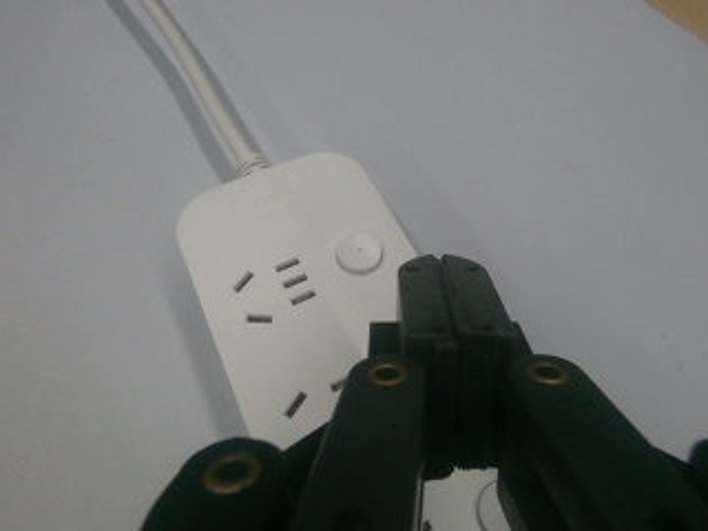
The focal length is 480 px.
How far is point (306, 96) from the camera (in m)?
0.234
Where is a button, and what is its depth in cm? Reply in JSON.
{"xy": [359, 253], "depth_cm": 15.4}
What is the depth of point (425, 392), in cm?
7.2
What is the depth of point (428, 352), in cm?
7.3
